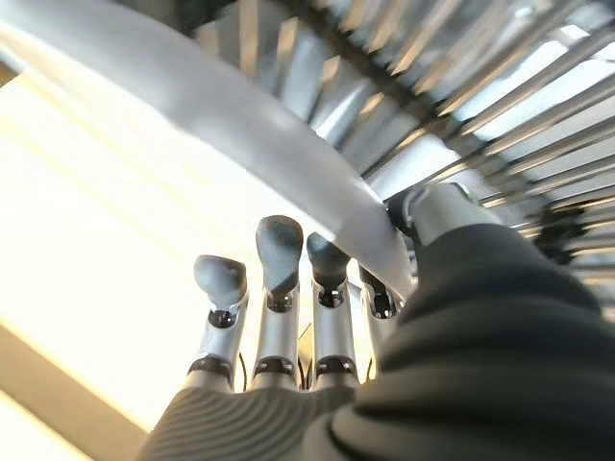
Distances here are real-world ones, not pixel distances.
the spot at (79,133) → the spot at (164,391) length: 342 mm
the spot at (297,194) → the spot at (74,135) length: 430 mm
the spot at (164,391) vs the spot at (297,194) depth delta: 286 mm
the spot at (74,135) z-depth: 377 mm
